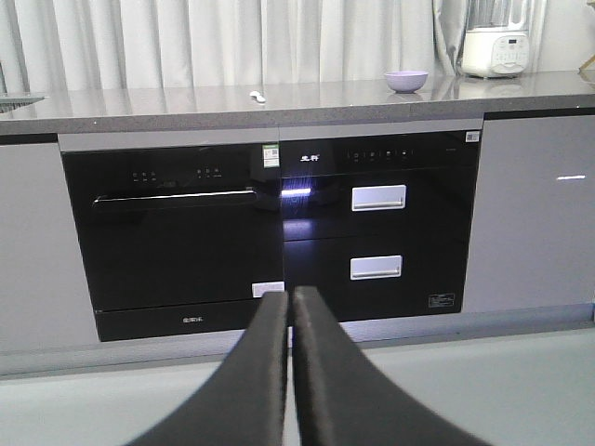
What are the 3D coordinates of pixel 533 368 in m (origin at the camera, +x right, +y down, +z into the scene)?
(0.769, 0.511, 1.464)

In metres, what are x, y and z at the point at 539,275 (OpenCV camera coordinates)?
(0.830, 0.232, 1.538)

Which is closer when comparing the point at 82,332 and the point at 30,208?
the point at 30,208

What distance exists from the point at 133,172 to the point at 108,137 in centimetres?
11.0

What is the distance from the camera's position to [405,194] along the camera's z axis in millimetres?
1391

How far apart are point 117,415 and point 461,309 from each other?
111.8 centimetres

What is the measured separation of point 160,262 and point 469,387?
99.3 cm

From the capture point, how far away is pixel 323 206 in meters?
1.373

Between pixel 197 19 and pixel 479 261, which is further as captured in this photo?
pixel 197 19

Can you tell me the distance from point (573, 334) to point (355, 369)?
186.3 centimetres

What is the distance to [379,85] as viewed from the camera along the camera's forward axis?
168.9 cm

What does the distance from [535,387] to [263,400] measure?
1.586 m

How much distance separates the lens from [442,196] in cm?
140.4

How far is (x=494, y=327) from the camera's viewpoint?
161.2cm

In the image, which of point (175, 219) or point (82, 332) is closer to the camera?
point (175, 219)

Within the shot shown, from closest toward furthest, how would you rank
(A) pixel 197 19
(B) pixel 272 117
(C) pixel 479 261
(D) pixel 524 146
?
(B) pixel 272 117 → (D) pixel 524 146 → (C) pixel 479 261 → (A) pixel 197 19

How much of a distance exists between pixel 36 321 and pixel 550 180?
1614 mm

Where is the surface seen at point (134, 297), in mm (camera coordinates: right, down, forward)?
(-468, 286, 1430)

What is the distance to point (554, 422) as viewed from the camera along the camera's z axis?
1251 millimetres

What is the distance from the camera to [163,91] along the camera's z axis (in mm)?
1696

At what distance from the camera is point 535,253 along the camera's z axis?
4.933 ft

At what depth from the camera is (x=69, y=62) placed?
1.786 m

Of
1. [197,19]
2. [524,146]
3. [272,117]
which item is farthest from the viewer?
[197,19]
